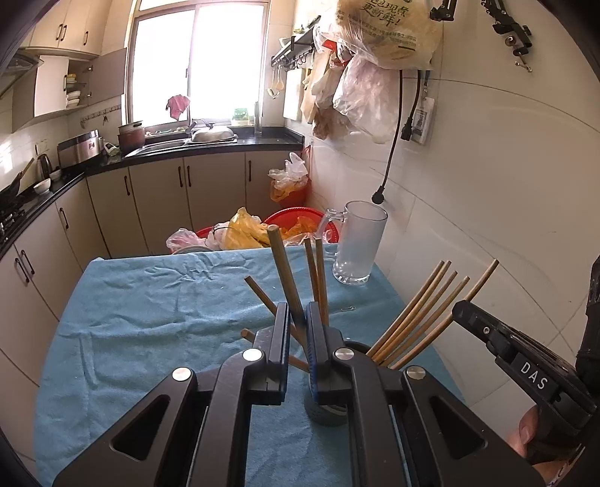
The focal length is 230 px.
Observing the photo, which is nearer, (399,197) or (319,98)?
(399,197)

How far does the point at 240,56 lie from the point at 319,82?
3.939 ft

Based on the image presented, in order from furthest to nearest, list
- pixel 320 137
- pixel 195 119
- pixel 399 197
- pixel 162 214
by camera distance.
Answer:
pixel 195 119, pixel 162 214, pixel 320 137, pixel 399 197

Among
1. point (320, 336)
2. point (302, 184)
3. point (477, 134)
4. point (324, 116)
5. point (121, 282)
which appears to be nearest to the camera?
point (320, 336)

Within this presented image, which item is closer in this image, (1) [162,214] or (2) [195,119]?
(1) [162,214]

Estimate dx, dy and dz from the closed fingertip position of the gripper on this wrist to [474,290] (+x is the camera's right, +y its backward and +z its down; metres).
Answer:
(0.146, -0.016, -0.001)

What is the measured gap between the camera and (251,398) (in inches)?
2.61

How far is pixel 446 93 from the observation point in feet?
1.08

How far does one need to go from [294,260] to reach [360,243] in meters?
0.16

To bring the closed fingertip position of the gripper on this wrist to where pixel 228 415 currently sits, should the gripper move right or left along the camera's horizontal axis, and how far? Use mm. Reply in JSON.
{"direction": "left", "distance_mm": 19}

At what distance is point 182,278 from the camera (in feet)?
1.37

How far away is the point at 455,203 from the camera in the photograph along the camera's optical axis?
1.273 ft

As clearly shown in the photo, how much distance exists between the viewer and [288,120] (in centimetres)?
153.7

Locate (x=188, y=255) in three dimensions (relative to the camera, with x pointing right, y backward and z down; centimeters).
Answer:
(-24.5, -47.4, 1.3)

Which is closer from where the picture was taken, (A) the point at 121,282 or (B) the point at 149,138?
(A) the point at 121,282

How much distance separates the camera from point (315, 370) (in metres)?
0.07

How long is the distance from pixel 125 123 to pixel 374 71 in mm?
1891

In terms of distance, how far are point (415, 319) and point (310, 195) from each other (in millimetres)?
1124

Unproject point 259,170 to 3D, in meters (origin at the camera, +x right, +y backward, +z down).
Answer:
(-0.230, -1.306, -0.473)

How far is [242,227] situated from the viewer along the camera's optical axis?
30.00 inches

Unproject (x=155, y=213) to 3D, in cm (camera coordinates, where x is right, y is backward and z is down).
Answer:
(-91.5, -126.1, -23.2)

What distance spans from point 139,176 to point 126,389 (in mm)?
1301

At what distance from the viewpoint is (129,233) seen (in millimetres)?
1274

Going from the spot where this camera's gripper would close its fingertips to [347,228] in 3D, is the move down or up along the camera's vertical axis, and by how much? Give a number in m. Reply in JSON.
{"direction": "up", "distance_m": 0.073}

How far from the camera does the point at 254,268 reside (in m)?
0.47

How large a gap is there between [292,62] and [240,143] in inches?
28.32

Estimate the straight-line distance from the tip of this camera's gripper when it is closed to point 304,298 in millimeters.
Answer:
287
